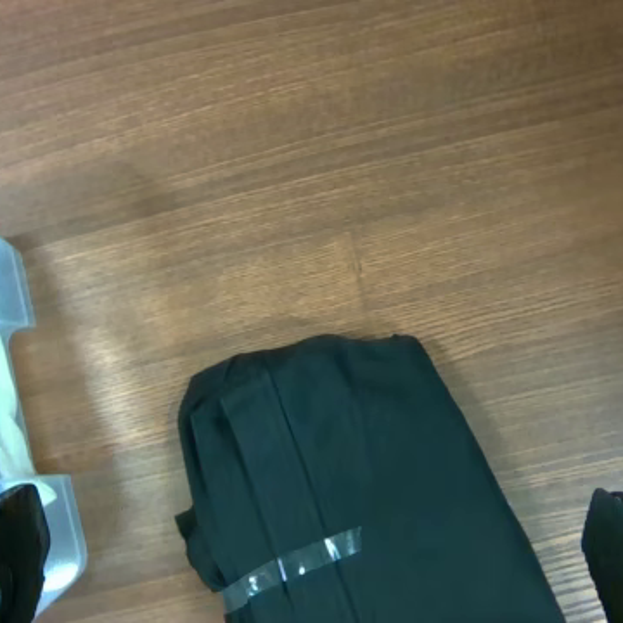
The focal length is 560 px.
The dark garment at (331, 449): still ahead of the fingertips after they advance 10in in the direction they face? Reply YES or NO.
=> NO.
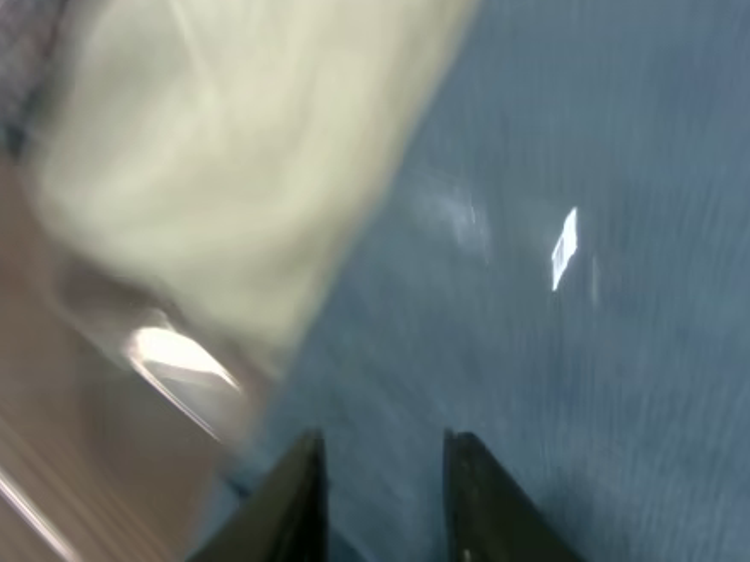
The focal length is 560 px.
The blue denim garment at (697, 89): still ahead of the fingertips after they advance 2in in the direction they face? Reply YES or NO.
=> YES.
